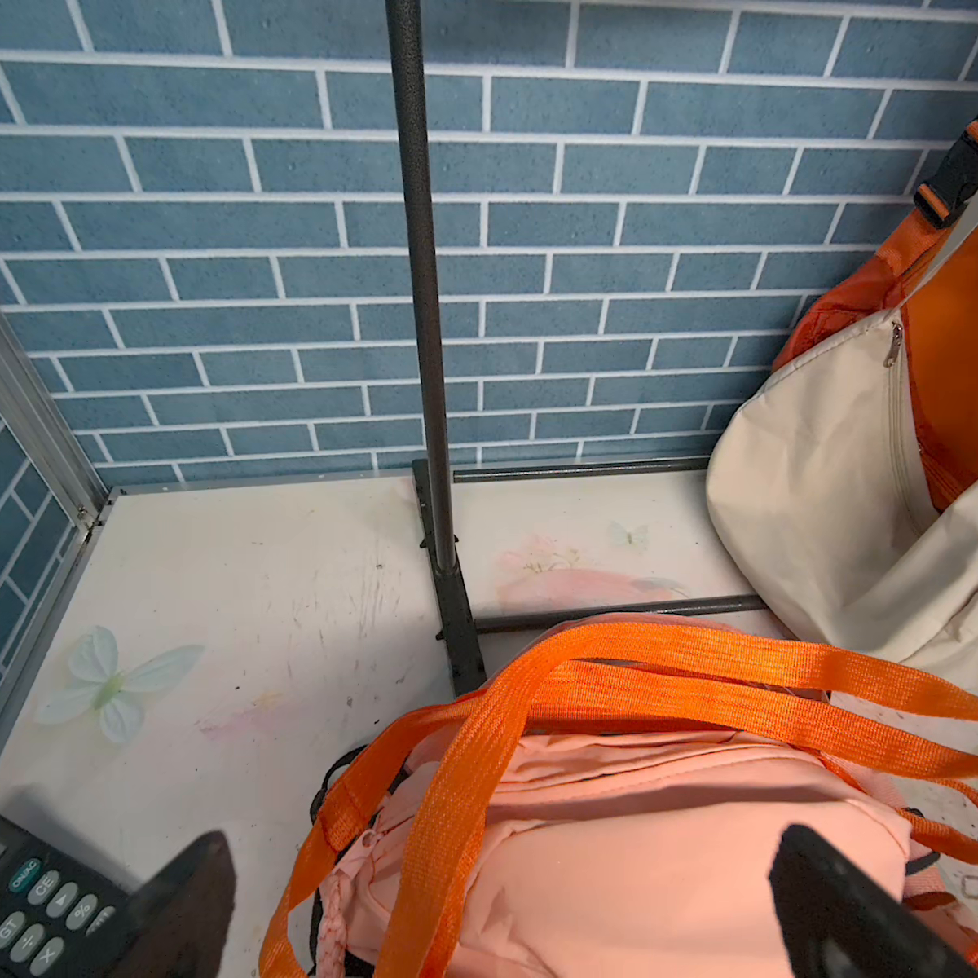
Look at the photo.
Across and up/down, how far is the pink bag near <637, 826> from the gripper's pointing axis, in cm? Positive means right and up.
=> [6.0, -13.5]
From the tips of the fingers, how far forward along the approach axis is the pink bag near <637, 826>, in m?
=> 0.099
